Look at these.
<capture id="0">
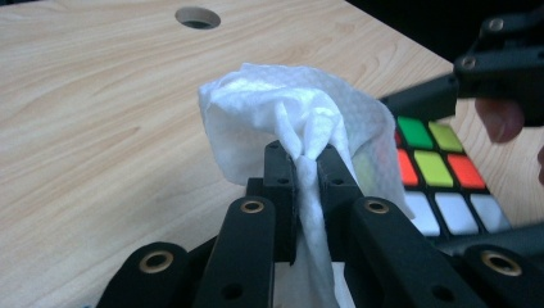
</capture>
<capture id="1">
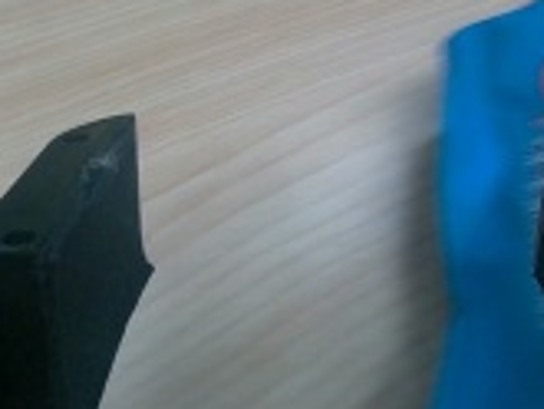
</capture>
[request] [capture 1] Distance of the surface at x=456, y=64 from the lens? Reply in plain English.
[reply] The depth is 7.1 inches.
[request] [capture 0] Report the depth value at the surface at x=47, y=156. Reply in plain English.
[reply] Maybe 6.7 inches.
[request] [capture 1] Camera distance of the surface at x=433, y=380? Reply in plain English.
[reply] I'd say 6.5 inches.
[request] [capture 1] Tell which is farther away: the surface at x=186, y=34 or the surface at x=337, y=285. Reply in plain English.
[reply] The surface at x=186, y=34 is the more distant one.
